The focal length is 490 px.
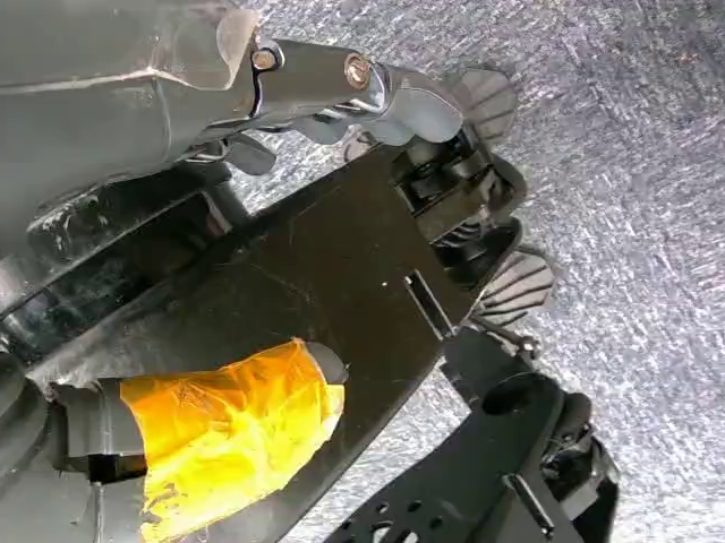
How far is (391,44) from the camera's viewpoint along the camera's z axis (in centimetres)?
70.0

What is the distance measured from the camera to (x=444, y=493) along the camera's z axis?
1.034 ft

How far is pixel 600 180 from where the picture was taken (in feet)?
2.273

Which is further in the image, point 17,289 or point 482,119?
point 482,119

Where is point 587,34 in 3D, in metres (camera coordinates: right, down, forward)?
(0.277, -0.294, 0.620)

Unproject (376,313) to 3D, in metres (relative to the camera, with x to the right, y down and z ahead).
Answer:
(0.006, 0.019, 0.213)

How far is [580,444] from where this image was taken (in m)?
0.349

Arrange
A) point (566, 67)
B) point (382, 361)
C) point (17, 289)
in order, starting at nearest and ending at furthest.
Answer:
point (17, 289), point (382, 361), point (566, 67)

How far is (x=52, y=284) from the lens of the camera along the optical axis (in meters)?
0.156

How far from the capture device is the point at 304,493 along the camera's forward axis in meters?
0.184

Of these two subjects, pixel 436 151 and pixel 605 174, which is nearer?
pixel 436 151

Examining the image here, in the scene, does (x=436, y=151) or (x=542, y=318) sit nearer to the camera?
(x=436, y=151)

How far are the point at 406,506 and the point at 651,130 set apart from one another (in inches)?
22.78

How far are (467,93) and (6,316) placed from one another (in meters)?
0.643

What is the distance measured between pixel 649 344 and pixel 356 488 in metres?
0.731

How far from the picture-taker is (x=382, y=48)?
0.705 meters

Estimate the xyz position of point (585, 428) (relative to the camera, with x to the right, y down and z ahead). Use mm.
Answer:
(161, 114, 359)

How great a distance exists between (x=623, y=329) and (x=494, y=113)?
0.398 m

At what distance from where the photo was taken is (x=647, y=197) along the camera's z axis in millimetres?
684

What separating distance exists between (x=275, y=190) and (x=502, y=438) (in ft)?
2.071

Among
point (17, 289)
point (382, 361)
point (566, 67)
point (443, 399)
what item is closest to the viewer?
point (17, 289)

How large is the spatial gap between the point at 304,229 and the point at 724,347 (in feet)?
2.622

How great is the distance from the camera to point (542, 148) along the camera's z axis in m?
0.698
